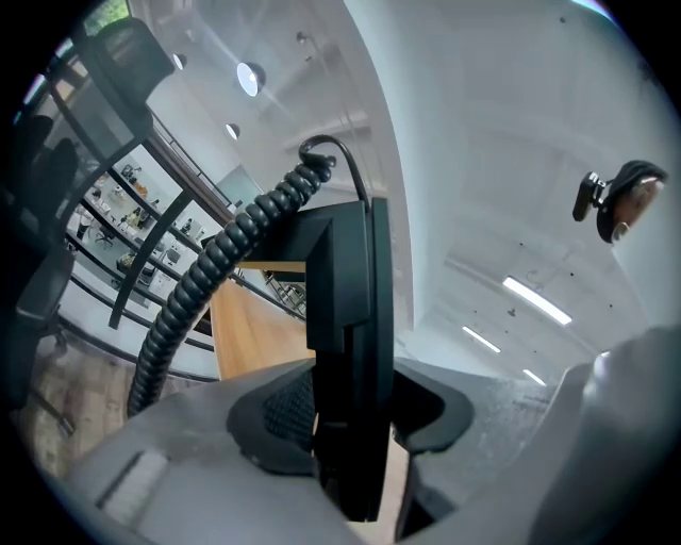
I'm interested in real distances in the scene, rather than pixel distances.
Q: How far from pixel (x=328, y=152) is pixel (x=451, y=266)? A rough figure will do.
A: 4.3 m
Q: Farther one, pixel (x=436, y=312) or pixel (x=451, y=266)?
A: Pixel (x=436, y=312)
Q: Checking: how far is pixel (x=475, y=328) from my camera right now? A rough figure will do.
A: 3.8 m
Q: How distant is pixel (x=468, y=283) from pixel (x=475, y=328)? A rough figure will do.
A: 1.7 m
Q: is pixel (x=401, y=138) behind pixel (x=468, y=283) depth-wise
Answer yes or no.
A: No
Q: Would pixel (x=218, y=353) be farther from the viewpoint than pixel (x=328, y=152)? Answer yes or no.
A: No
